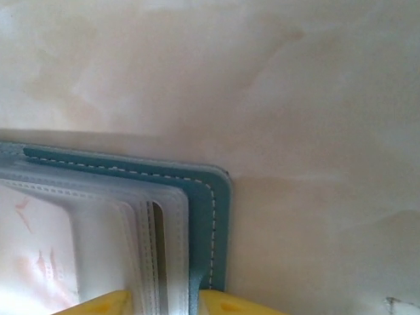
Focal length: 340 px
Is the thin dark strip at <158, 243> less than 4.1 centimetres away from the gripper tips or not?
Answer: yes
